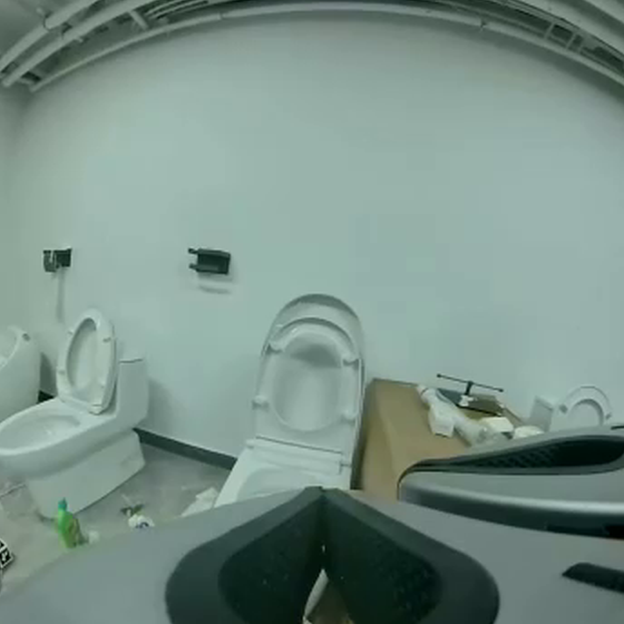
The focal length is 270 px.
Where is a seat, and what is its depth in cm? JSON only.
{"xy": [305, 372], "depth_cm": 96.8}
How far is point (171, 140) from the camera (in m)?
1.108
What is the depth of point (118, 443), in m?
1.128
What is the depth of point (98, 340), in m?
1.007
